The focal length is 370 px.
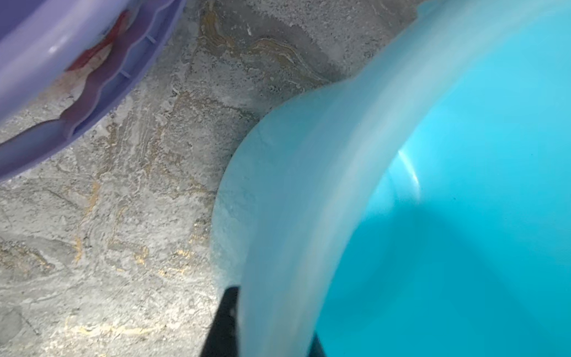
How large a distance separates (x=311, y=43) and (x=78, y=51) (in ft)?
0.67

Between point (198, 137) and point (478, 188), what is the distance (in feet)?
0.53

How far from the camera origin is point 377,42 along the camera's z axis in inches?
10.53

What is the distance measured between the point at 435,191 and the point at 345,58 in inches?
4.44

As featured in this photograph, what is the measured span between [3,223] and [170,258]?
0.10 m

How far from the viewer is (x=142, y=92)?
22.9 centimetres

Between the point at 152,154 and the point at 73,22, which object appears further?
the point at 152,154

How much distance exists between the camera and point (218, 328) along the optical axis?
88 millimetres

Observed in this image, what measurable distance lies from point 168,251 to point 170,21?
0.14 m

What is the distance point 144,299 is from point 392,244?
0.505 feet

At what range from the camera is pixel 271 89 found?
251 millimetres

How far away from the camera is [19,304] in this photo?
0.23 meters

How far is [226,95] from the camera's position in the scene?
0.798ft

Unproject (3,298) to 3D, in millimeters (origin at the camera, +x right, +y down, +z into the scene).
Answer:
(-165, 64, 224)

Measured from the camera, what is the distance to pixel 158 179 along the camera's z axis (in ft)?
0.78

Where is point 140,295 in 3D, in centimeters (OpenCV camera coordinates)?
(-9.1, 6.6, 24.5)

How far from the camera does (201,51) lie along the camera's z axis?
23.4 centimetres

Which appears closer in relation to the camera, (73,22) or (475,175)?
(73,22)

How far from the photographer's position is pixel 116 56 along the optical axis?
14.8 centimetres

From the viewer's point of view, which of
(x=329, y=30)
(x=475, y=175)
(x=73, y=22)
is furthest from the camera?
(x=329, y=30)

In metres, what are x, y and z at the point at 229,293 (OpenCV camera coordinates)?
(-0.014, 0.025, 0.097)

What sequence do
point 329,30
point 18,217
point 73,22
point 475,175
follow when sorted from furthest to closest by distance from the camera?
1. point 329,30
2. point 18,217
3. point 475,175
4. point 73,22
